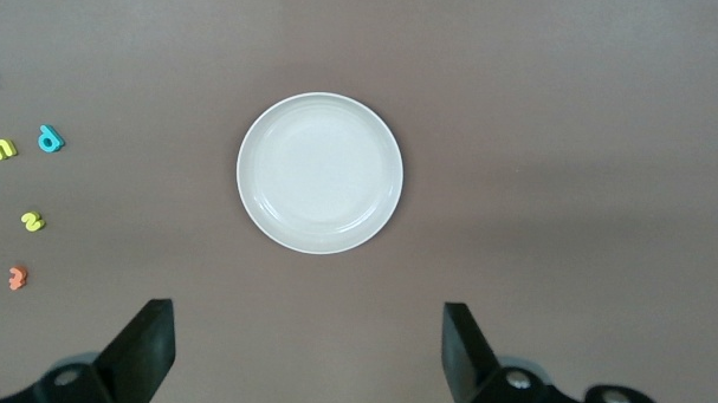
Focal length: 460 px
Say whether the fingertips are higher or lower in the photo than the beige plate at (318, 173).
The fingertips are lower in the photo.
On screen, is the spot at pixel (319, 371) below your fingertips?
Yes.
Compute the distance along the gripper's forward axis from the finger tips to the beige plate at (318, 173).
Counting only the direction the gripper points, the beige plate is ahead of the jaw tips by 0.403 meters.
